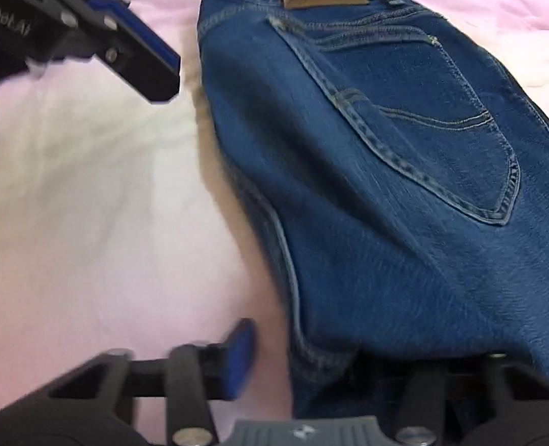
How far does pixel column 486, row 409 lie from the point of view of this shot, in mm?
It's 61 millimetres away.
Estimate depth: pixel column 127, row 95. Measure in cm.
It's roughly 22.8 centimetres from the lens.
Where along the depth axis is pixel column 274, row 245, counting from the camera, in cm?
I'd say 14.2 centimetres.
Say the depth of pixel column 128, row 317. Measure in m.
About 0.141 metres from the camera.
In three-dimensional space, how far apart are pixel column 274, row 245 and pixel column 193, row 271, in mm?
roughly 39 millimetres
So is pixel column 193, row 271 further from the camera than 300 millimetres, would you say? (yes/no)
No.
